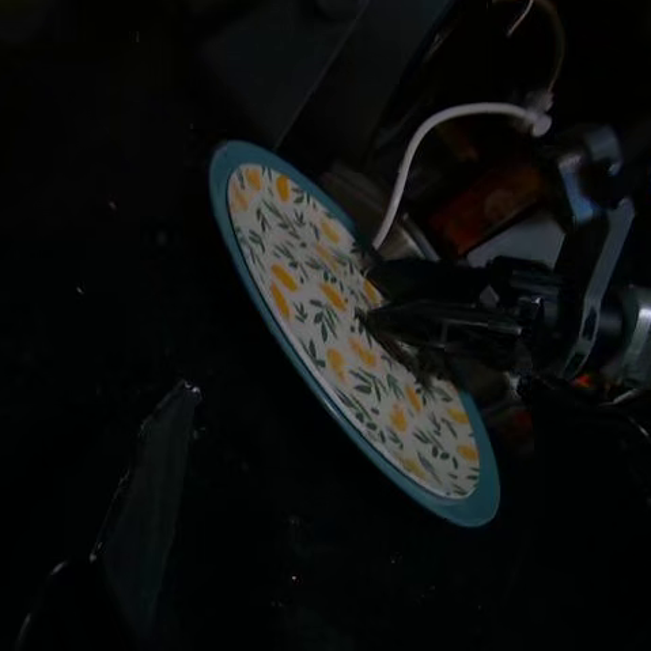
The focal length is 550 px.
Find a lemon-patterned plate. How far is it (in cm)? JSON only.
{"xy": [291, 242], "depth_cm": 26.8}
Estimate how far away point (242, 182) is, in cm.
24.2
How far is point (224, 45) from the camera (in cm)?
29.7
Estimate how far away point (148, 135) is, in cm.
24.3
